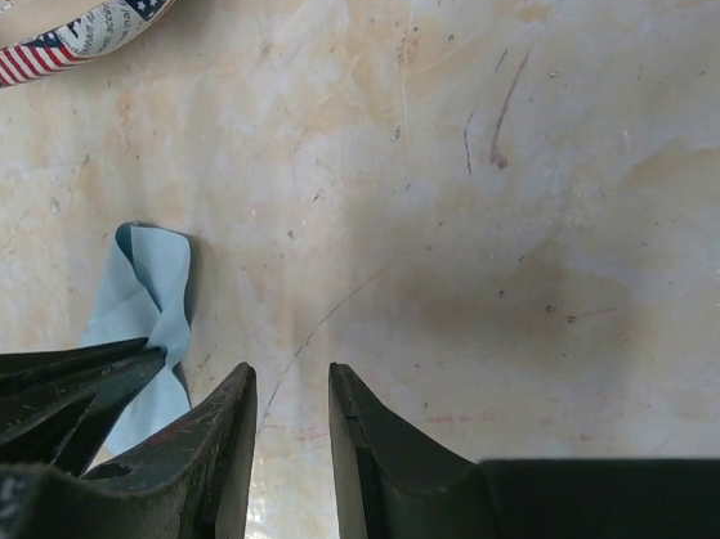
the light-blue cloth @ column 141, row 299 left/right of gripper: Left.
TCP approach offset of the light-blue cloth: 7.2 centimeters.
